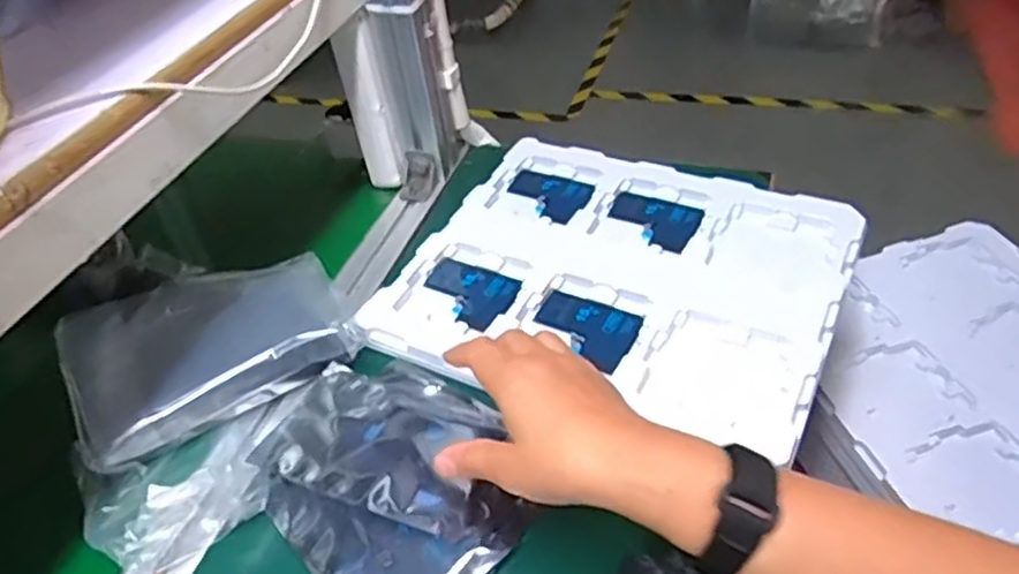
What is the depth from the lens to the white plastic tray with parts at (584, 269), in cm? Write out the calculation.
Edges: (361, 306), (807, 419)
Actual size parallel to the image plane ≈ 36.1 cm
Size in pixels = sqrt((807 - 361)^2 + (419 - 306)^2) = 460 px
Focal length ≈ 730 px
Depth = focal length * actual size / size in pixels = 730 * 36.1 / 460 = 57.3 cm
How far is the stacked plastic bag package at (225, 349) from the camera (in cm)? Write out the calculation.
Edges: (70, 403), (340, 299)
Actual size parallel to the image plane ≈ 20.9 cm
Size in pixels = sqrt((340 - 70)^2 + (403 - 299)^2) = 289 px
Depth = focal length * actual size / size in pixels = 730 * 20.9 / 289 = 52.8 cm
